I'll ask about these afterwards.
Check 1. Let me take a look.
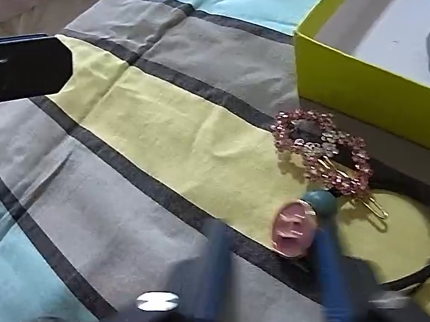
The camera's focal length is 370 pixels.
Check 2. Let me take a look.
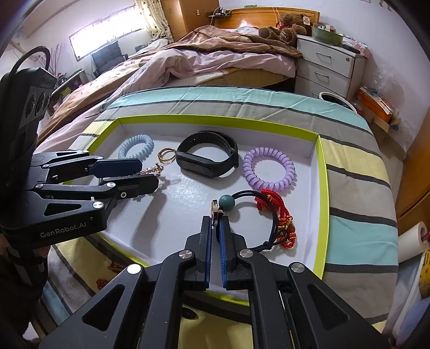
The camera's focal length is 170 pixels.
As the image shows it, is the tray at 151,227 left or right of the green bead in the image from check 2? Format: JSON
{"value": "left"}
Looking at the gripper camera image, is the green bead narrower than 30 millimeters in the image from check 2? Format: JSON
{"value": true}
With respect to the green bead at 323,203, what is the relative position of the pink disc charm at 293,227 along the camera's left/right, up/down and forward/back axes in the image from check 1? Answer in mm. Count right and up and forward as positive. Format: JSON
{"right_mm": -11, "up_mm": -6, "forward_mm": -12}
